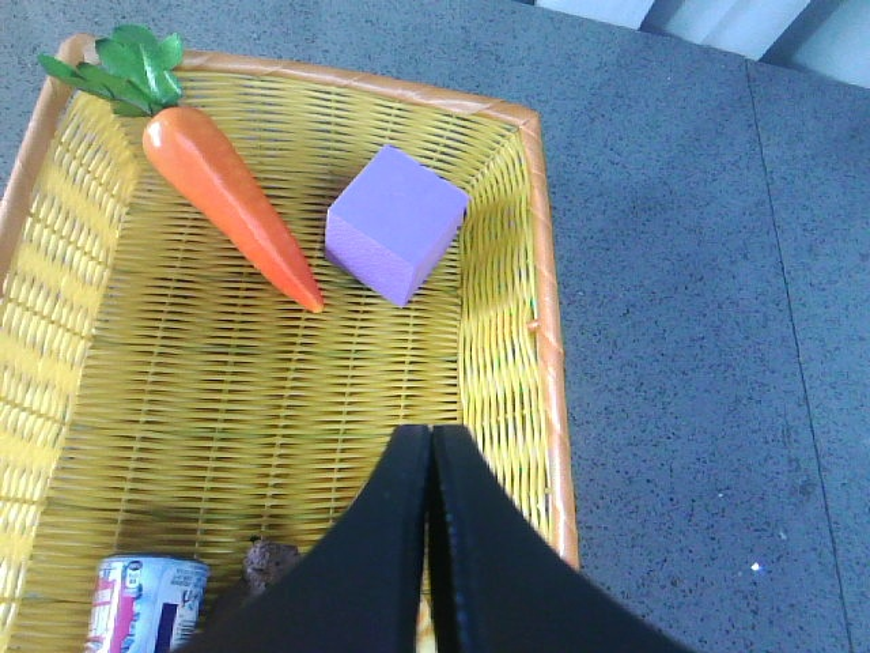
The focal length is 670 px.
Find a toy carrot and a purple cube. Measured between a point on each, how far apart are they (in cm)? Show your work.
Toy carrot: at (185, 146), depth ≈ 36.5 cm
Purple cube: at (394, 221), depth ≈ 37.3 cm
Difference in the image plane ≈ 11.9 cm
Depth difference = 37.3 - 36.5 = 0.8 cm
Distance = √(difference in the image plane² + depth difference²) = √(11.9² + 0.8²) = 11.9 cm
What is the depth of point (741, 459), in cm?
44.1
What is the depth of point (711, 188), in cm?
52.9
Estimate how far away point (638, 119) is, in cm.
54.0
